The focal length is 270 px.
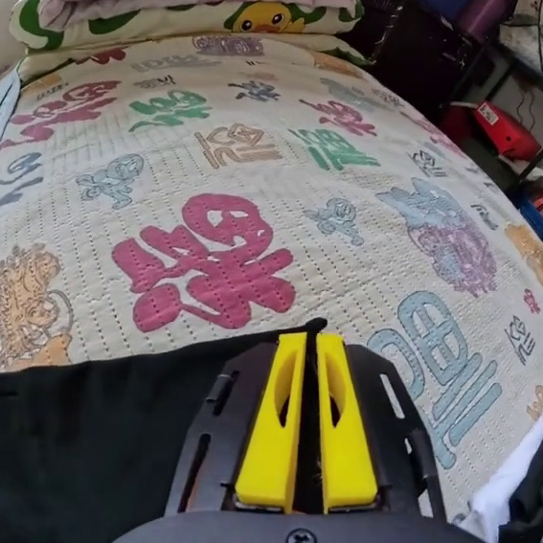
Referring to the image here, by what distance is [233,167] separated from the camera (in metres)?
0.277

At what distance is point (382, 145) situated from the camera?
0.396 metres

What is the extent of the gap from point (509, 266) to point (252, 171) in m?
0.404

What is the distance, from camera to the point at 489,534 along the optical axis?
0.256 feet

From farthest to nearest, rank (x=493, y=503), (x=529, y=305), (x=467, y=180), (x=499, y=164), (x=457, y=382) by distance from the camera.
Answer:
(x=499, y=164)
(x=467, y=180)
(x=529, y=305)
(x=457, y=382)
(x=493, y=503)

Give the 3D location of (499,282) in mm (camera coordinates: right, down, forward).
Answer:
(315, 0, 291)

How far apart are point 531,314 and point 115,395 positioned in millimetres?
507

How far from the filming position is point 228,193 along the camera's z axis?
0.254 metres

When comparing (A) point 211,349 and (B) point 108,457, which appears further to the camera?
(A) point 211,349

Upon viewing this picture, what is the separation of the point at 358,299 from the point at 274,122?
0.899ft

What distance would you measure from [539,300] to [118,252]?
1.898 feet

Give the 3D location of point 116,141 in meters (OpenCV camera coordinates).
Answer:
(-0.180, -0.157, 0.273)

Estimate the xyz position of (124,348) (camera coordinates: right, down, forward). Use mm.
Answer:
(-100, 46, 162)

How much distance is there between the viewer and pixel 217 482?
0.054 meters

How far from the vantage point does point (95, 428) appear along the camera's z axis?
12.3 cm

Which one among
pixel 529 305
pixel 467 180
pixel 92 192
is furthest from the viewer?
pixel 467 180

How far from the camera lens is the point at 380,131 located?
42.8 cm

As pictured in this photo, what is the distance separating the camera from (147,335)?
17.0cm

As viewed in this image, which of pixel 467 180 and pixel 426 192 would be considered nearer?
pixel 426 192

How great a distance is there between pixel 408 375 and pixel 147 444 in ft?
0.648

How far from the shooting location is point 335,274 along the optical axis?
22.8 cm

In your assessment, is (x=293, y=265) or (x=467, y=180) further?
(x=467, y=180)

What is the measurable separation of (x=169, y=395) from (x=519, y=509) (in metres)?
0.255
